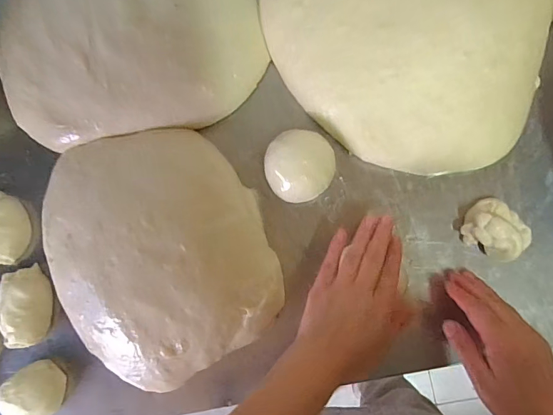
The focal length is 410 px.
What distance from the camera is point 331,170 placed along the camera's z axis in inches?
18.03

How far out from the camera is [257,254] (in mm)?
452

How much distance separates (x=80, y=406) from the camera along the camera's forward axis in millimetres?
468

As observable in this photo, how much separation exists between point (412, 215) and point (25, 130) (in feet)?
1.560

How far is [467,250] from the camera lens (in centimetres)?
45.7

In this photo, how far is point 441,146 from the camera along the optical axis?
443 millimetres

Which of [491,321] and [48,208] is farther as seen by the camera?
[48,208]

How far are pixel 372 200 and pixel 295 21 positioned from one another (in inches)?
8.26

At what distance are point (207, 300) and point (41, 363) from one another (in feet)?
0.718

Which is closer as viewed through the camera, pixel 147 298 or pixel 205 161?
pixel 147 298

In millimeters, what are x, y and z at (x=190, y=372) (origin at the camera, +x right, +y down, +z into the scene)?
(-94, 181, 434)

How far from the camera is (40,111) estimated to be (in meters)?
0.478

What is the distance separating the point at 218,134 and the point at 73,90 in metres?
0.167

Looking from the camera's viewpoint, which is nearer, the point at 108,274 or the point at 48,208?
the point at 108,274

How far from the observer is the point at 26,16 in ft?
1.595

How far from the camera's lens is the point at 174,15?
1.509 ft

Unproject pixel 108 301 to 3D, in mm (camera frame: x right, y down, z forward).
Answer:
(-177, 99, 421)

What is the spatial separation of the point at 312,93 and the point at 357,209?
0.138m

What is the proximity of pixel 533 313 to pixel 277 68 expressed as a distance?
394 mm

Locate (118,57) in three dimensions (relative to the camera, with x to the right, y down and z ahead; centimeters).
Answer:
(-17.3, -16.2, 45.7)

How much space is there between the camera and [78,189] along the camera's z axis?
44.8 centimetres
